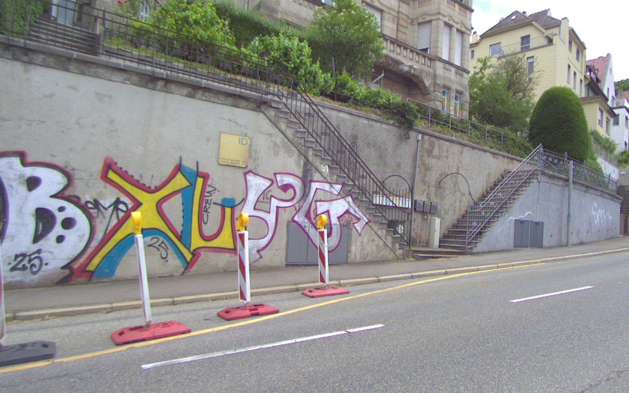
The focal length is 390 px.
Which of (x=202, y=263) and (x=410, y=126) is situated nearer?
(x=202, y=263)

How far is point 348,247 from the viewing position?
1107 cm

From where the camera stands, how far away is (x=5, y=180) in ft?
23.7

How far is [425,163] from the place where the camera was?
14991mm

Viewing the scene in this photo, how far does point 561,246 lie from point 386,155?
350 inches

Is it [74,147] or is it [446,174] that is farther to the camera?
[446,174]

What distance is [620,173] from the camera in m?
33.6

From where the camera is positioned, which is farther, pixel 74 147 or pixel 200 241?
pixel 200 241

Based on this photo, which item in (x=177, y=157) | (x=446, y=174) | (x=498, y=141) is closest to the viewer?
(x=177, y=157)

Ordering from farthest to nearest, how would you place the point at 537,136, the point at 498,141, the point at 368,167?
the point at 537,136 > the point at 498,141 > the point at 368,167

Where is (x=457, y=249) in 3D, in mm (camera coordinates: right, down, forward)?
(5092, 1792, 13866)

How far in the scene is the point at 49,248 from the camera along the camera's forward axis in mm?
7543

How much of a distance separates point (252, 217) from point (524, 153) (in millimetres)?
16238

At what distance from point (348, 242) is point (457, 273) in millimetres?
2983

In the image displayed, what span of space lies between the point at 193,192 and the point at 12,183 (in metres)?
3.22

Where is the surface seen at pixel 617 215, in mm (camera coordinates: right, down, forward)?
(19774, 1180, 25296)

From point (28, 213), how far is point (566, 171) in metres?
20.2

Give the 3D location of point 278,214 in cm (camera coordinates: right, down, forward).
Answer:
(-91, 45, 997)

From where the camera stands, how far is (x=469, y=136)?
56.3 feet

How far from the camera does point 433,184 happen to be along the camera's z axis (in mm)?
15280

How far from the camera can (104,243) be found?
8.02 metres

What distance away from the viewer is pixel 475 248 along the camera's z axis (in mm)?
14457

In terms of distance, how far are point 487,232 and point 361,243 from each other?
6.37 metres
